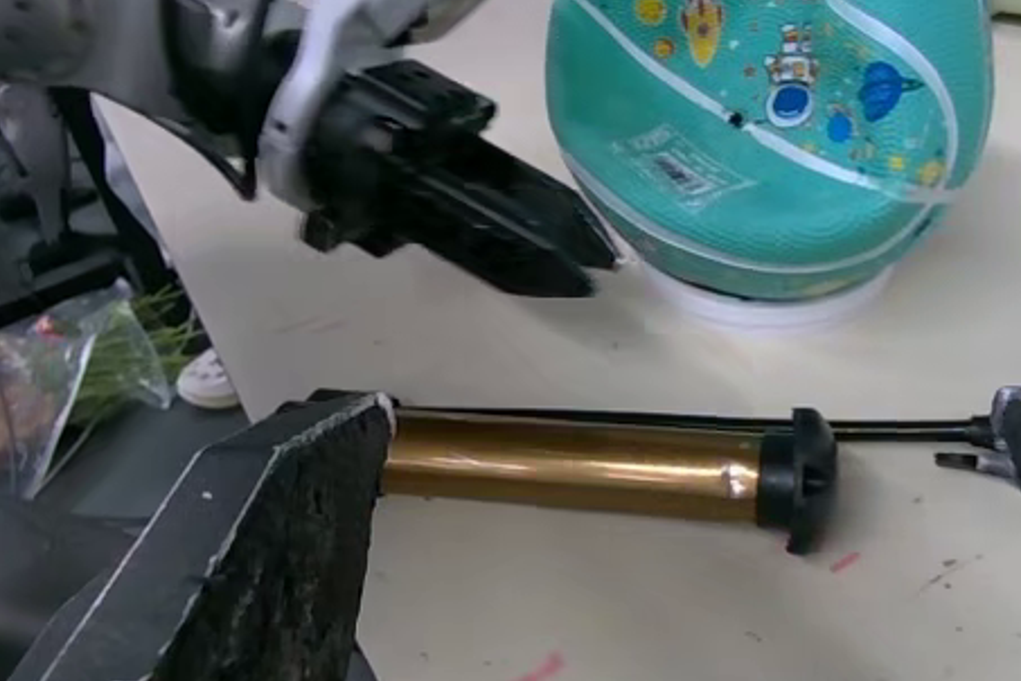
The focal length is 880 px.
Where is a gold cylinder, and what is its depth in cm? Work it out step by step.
Position in the image: (481, 458)
Opposite edges: (569, 509), (575, 425)
Span in the image = sqrt((575 - 569)**2 + (509 - 425)**2) = 84 px
Real span ~ 2.7 cm
Distance = focal length * real span / span in the image = 880 * 2.7 / 84 = 28.3 cm
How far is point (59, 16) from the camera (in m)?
0.289
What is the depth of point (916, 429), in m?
0.303
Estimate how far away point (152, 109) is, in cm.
31.0
